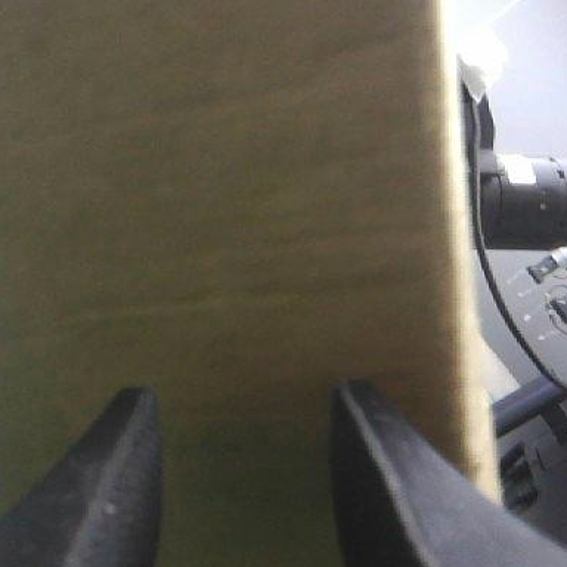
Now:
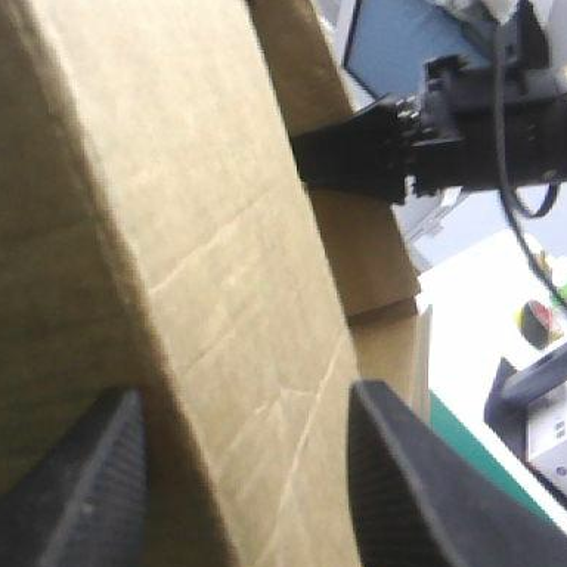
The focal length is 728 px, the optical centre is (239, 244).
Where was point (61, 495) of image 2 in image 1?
on the gripper
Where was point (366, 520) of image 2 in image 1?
on the gripper
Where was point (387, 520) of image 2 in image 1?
on the gripper
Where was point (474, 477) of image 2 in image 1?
on the gripper
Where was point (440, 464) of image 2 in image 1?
on the gripper
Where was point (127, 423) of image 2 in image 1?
on the gripper
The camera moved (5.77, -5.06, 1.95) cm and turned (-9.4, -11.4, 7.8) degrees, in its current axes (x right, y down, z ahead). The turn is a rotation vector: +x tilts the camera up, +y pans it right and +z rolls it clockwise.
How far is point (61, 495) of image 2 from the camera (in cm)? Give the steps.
Match in image 1: it moves with the camera, so can't triangulate
Depth ≈ 8.4 cm
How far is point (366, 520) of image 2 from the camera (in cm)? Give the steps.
Match in image 1: it moves with the camera, so can't triangulate
Depth ≈ 10.6 cm
